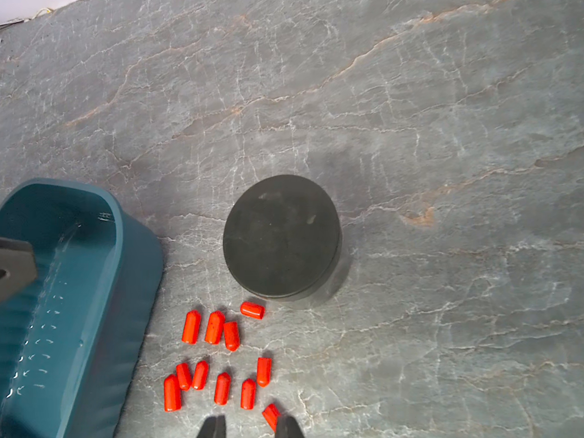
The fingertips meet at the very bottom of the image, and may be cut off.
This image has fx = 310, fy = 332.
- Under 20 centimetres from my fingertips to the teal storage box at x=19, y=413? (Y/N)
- N
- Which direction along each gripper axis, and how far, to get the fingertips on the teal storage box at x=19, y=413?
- left: 22.0 centimetres, down: 16.9 centimetres and forward: 14.2 centimetres
